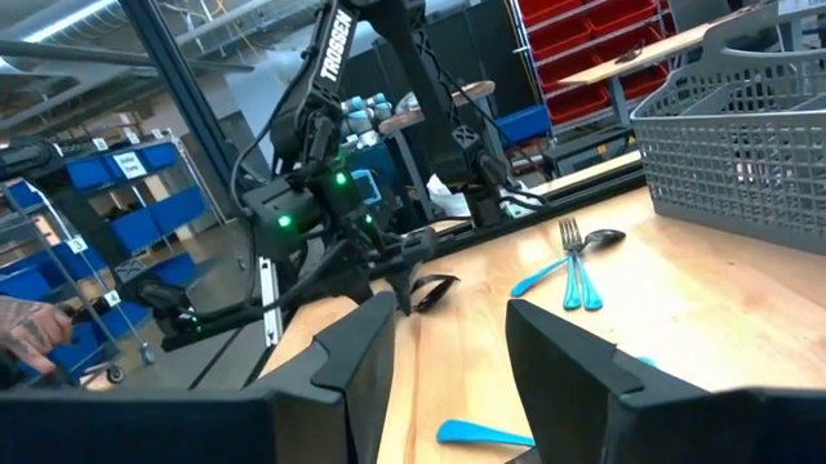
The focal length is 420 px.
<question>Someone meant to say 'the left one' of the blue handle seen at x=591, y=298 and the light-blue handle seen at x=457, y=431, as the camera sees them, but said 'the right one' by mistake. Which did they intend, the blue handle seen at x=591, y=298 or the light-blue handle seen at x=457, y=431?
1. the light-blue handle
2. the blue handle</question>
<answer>1</answer>
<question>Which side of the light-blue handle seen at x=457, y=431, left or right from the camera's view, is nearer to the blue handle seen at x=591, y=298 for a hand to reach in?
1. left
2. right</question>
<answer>2</answer>
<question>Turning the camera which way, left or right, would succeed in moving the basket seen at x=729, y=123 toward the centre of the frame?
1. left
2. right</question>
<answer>2</answer>
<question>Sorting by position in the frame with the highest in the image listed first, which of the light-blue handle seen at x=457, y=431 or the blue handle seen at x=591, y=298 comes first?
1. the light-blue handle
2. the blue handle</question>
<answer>2</answer>
